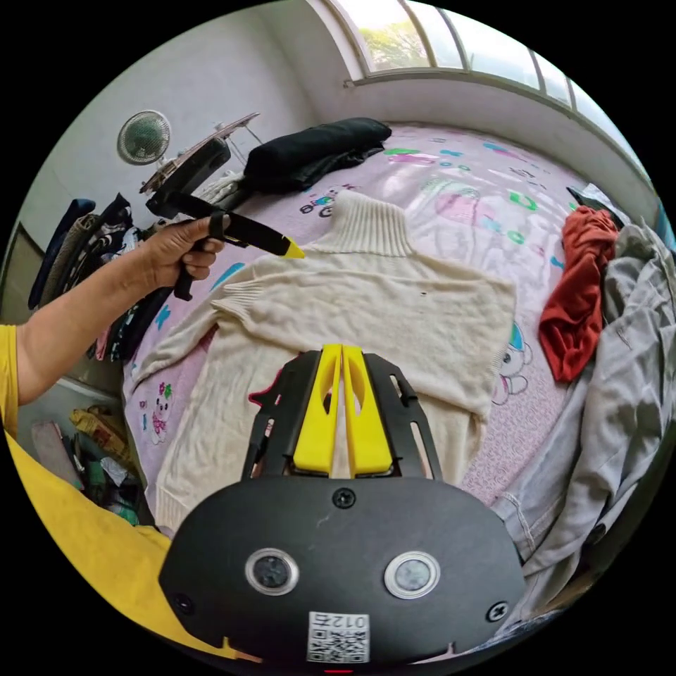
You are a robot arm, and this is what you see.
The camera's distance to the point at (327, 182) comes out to 50.5 centimeters.
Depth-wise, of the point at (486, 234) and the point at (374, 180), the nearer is the point at (486, 234).
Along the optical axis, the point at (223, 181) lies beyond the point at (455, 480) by 45.9 centimeters.
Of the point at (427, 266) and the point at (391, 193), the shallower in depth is the point at (427, 266).
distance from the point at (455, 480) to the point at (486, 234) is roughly 38.9 centimeters
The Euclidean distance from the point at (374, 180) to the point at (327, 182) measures 16.0 centimeters.
